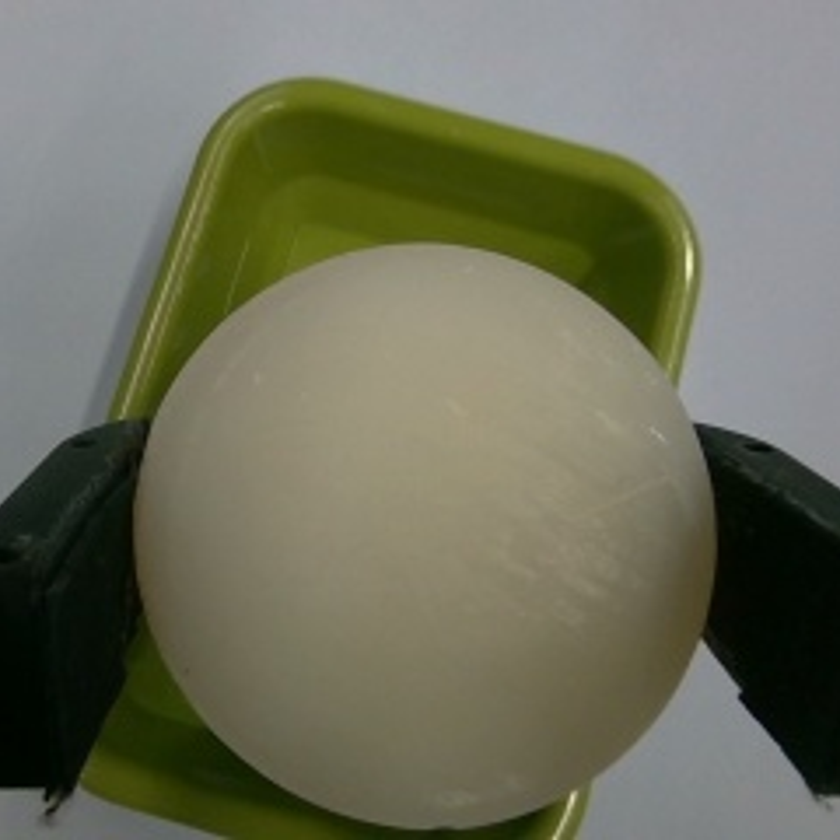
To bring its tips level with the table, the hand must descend 4.8 centimetres.
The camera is 15.9 centimetres above the table.
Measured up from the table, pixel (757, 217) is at 0.0 centimetres.
